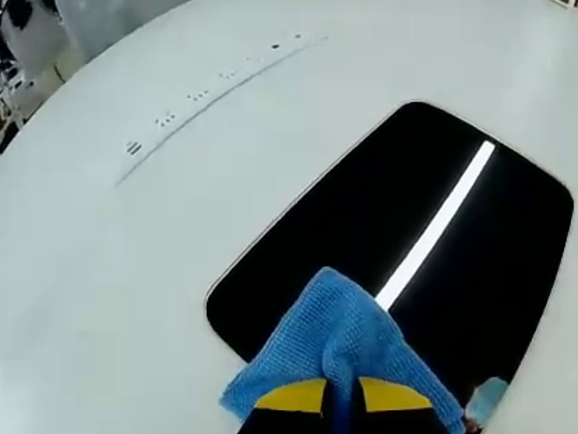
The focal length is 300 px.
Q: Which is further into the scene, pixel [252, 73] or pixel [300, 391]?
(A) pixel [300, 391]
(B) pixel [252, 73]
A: B
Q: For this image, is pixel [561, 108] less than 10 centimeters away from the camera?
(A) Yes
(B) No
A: B
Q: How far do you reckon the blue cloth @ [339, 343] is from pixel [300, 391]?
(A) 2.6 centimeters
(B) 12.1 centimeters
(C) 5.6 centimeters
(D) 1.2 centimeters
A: A
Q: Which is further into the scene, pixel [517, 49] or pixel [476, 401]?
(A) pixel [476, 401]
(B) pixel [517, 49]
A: B
